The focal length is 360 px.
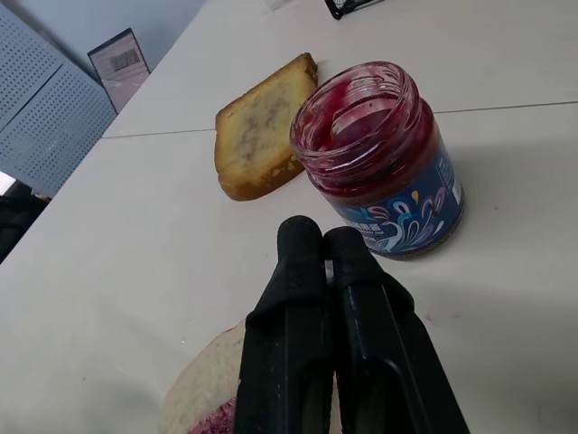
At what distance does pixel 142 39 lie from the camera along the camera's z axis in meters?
1.002

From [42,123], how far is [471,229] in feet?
4.994

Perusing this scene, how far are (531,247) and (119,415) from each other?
25.5 cm

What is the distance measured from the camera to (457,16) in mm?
259

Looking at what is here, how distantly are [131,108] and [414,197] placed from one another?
0.624 metres

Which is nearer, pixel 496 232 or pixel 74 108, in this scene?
pixel 496 232

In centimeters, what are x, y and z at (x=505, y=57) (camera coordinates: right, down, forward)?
(13.3, -9.7, 21.3)

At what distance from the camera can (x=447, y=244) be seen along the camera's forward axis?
16.9 centimetres

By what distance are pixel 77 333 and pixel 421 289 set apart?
0.299 metres

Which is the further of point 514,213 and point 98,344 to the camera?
point 98,344

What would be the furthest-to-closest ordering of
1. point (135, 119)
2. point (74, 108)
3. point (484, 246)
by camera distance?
1. point (74, 108)
2. point (135, 119)
3. point (484, 246)

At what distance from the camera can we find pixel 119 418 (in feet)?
0.751

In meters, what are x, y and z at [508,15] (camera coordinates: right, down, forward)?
(0.146, -0.133, 0.231)

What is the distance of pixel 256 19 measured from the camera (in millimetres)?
513

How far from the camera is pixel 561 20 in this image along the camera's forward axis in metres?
0.204

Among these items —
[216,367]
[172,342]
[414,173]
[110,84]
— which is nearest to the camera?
[414,173]

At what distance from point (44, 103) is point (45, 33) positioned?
0.243m

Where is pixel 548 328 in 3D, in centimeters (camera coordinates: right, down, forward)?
(9.7, 4.1, 13.1)

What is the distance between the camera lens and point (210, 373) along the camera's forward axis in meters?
0.190

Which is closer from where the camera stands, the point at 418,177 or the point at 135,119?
the point at 418,177

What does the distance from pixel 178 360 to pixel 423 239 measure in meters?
0.169

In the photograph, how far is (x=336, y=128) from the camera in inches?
6.59

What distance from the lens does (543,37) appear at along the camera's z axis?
0.672 ft
